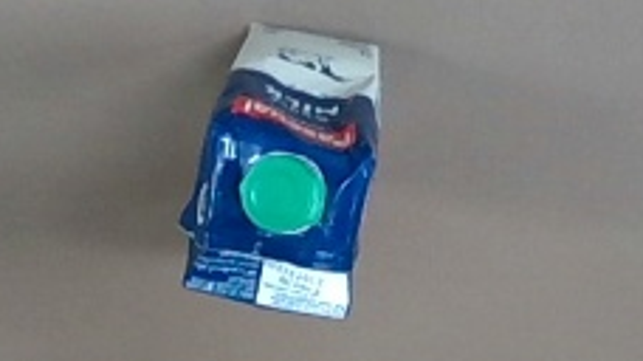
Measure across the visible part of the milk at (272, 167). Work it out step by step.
Actual size ≈ 6.9 cm
Endpoints: (204, 155), (370, 185)
Size in pixels = √((370 − 204)² + (185 − 155)²) = 169 px
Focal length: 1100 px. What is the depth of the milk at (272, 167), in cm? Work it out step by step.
Depth = focal length × actual size / size in pixels = 1100 × 6.9 / 169 = 44.9 cm
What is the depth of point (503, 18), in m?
0.630
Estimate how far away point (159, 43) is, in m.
0.636
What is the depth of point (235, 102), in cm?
46.6
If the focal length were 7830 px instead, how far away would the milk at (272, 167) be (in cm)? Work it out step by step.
Depth = focal length × actual size / size in pixels = 7830 × 6.9 / 169 = 319.7 cm
